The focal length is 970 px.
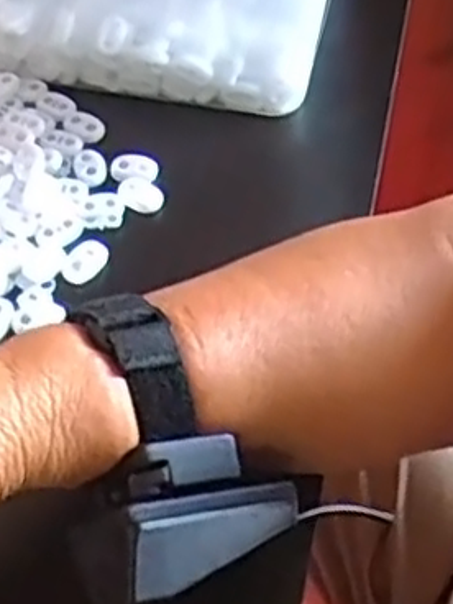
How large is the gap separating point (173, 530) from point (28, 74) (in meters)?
0.30

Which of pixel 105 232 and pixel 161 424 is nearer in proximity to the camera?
pixel 161 424

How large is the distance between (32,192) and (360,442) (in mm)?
195

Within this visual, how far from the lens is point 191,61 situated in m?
0.47

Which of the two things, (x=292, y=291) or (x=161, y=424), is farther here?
(x=292, y=291)

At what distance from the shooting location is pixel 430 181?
3.372ft

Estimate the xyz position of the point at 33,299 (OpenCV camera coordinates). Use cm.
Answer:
(-8.4, -0.1, 42.3)

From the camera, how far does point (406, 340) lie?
13.46 inches

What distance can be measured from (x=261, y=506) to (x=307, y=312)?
65mm

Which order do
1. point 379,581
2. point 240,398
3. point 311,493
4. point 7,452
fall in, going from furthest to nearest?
point 379,581
point 311,493
point 240,398
point 7,452

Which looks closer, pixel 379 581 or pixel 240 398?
pixel 240 398

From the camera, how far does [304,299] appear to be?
337 millimetres

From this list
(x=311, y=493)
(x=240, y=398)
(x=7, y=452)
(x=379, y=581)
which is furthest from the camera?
(x=379, y=581)

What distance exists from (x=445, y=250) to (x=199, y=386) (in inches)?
4.21

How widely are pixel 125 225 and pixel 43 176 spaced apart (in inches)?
1.81

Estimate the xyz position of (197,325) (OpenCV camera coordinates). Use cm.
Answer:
(-0.9, 0.7, 31.9)

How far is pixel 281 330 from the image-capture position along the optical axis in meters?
0.33

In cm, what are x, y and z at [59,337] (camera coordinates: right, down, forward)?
(-5.2, 1.1, 30.6)

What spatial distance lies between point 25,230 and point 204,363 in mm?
160

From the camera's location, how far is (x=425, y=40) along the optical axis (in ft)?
3.07

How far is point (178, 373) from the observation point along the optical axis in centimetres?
30.9

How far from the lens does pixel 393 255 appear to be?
1.160 feet

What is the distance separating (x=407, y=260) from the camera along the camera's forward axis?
0.35 metres
